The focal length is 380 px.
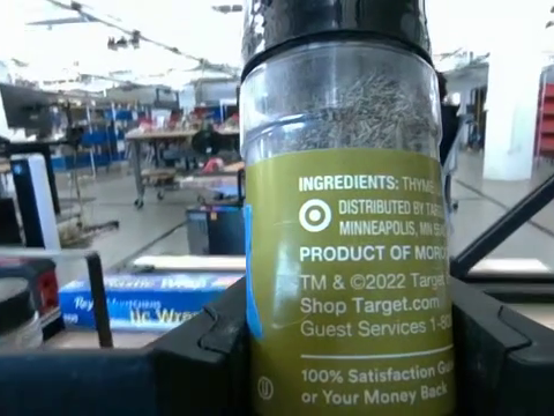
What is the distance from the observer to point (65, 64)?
4.405 meters

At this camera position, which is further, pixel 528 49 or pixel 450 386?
pixel 528 49

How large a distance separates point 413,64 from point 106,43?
5.106 m

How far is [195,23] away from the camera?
4.395 metres

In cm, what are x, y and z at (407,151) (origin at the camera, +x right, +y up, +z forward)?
(2.2, 0.9, 6.0)

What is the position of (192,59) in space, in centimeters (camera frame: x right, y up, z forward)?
(-99.8, 176.2, 452.8)

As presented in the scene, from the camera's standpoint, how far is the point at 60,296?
19.94 inches

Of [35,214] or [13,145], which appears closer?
[35,214]

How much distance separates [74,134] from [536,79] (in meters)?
4.877

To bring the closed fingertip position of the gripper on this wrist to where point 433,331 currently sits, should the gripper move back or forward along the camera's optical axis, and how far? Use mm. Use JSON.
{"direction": "back", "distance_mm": 48}

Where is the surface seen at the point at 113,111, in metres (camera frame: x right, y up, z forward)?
(-1.944, 1.153, 4.617)

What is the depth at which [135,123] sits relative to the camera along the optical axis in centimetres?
474.1

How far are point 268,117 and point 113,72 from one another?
16.816ft

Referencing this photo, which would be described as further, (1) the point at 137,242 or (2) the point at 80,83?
(2) the point at 80,83

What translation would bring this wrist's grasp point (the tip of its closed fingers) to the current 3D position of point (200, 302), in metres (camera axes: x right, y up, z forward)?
(-0.114, -0.099, 0.371)

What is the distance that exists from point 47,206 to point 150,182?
7.493 feet

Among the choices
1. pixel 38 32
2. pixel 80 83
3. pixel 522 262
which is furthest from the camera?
pixel 80 83

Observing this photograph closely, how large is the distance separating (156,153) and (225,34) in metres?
1.618

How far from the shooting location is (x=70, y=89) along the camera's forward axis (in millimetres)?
4506

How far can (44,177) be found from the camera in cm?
245.9

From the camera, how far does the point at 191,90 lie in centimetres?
465.1

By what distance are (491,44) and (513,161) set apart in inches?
48.96

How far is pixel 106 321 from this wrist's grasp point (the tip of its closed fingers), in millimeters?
201

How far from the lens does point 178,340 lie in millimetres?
62

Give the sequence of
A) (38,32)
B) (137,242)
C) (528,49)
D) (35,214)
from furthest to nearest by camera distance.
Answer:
1. (38,32)
2. (528,49)
3. (137,242)
4. (35,214)

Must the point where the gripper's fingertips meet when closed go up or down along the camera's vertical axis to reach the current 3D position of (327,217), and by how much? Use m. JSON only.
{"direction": "up", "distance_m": 0.019}

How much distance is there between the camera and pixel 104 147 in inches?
184.58
